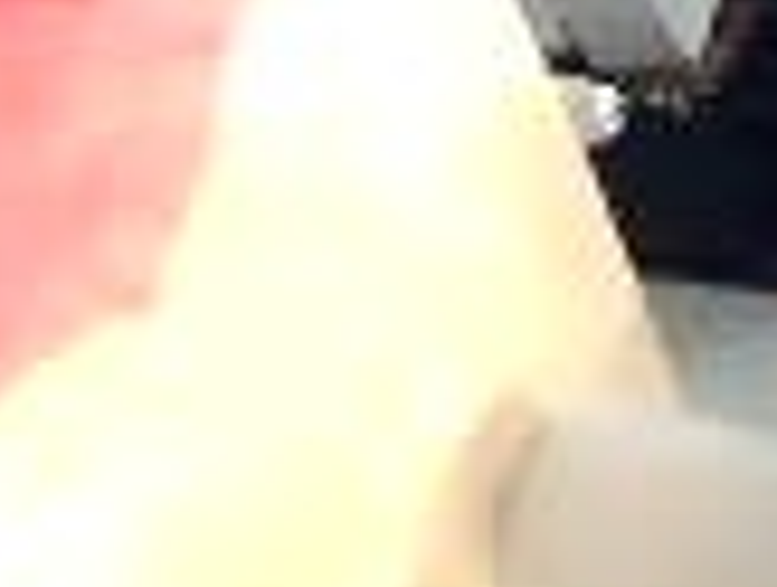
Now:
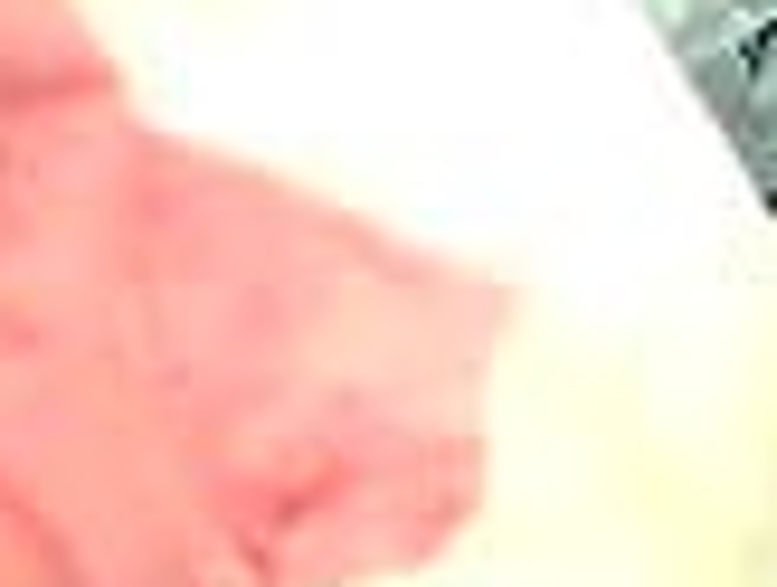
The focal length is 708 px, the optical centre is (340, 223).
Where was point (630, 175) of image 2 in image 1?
out of view
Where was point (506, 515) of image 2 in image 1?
[225, 206]
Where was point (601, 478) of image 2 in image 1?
[322, 186]
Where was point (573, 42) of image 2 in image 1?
out of view
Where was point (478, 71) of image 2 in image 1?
out of view
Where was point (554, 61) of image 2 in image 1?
out of view
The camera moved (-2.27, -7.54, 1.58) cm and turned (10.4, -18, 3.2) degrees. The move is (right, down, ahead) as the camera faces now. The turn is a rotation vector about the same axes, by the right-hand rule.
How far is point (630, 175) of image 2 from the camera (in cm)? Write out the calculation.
Match in image 1: out of view, so can't triangulate
Depth by eye ≈ 32.2 cm
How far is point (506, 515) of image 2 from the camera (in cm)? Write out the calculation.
Match in image 1: (225, 206)
Lens distortion: too large to triangulate
Depth by eye ≈ 28.1 cm
